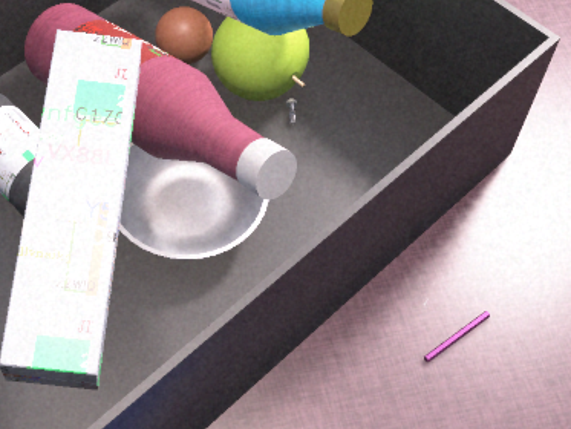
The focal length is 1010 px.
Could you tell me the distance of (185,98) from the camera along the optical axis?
1.921ft

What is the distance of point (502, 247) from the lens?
67.1 centimetres

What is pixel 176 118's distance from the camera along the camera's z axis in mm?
583

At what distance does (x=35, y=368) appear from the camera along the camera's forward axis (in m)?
0.49

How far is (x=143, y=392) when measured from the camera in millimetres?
473

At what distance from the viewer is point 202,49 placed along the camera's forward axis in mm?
710

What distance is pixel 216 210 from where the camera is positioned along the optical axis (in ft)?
2.17
